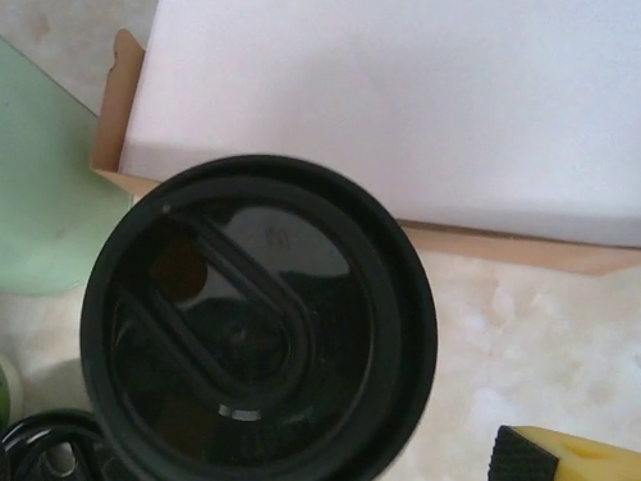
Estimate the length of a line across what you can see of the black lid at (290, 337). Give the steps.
Physical size ≈ 8.0 cm
Edge pixels: (82, 337), (435, 337)
Size in pixels = 435 − 82 = 353 px
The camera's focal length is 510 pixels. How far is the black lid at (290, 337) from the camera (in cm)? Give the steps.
Distance = focal length × physical size / size in pixels = 510 × 8.0 / 353 = 11.6 cm
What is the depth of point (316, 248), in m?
0.11
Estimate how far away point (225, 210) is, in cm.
11.5
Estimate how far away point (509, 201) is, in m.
0.17
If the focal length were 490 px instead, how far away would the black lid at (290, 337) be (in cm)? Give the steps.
Distance = focal length × physical size / size in pixels = 490 × 8.0 / 353 = 11.1 cm
